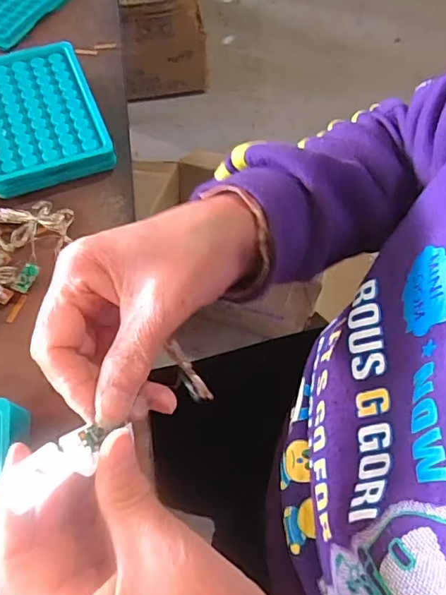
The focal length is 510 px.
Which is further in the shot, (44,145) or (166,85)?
(166,85)

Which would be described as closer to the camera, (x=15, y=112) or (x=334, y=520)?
(x=334, y=520)

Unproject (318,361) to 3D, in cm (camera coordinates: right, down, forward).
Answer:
(6.2, 4.0, 33.7)

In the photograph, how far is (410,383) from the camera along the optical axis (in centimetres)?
26.1

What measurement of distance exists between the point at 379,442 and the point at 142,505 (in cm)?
13.1

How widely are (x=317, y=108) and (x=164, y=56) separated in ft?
1.64

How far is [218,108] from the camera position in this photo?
1.44 metres

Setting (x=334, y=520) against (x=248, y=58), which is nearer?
(x=334, y=520)

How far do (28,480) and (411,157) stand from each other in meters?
0.28

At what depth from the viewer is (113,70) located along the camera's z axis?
48.7 centimetres

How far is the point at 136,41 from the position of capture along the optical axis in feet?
4.27

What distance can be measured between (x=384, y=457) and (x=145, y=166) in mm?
1028

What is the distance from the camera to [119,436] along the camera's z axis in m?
0.21

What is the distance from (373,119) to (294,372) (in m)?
0.25

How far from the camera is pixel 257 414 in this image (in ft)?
1.66

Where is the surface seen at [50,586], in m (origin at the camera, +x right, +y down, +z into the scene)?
(-0.061, 0.102, 0.189)

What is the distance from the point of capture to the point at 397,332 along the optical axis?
280 millimetres

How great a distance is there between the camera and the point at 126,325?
22.2cm

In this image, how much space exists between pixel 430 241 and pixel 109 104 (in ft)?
1.10

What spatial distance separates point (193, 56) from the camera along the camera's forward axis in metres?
1.41

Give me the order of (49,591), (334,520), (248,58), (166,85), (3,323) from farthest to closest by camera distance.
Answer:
(248,58) > (166,85) > (3,323) > (334,520) > (49,591)

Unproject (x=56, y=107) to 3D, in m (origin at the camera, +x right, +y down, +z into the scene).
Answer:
(-0.139, -0.159, 0.413)

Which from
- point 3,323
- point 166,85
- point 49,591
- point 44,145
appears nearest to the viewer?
point 49,591
